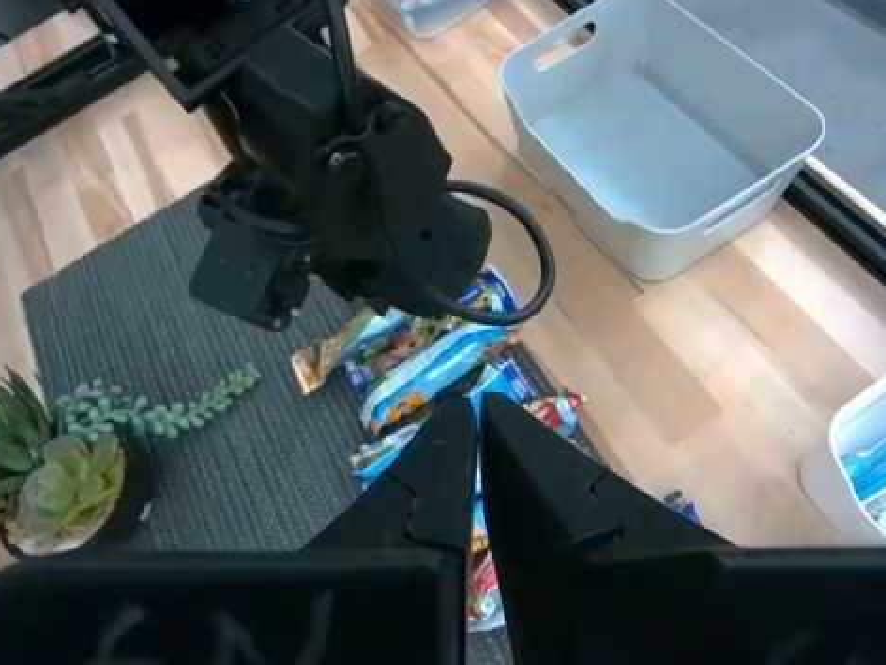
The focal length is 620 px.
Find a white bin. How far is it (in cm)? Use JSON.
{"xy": [669, 137], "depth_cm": 48.7}
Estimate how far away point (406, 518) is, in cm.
6.4
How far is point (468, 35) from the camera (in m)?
0.59
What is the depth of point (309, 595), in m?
0.03
